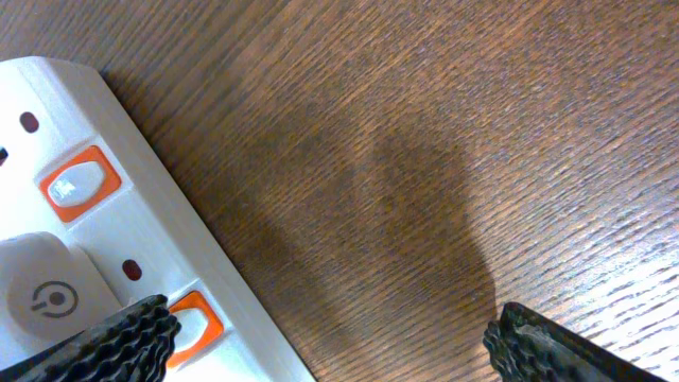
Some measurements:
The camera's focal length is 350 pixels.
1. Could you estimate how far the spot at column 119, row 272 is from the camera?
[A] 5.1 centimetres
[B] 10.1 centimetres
B
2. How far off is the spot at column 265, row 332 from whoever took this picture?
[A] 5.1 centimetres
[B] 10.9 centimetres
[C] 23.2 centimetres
B
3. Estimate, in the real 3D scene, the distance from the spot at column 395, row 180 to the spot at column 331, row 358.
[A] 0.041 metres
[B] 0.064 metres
B
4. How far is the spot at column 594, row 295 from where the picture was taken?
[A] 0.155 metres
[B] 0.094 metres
B
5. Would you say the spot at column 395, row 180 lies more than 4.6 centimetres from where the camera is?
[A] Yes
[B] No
A
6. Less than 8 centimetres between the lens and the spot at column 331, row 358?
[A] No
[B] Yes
A
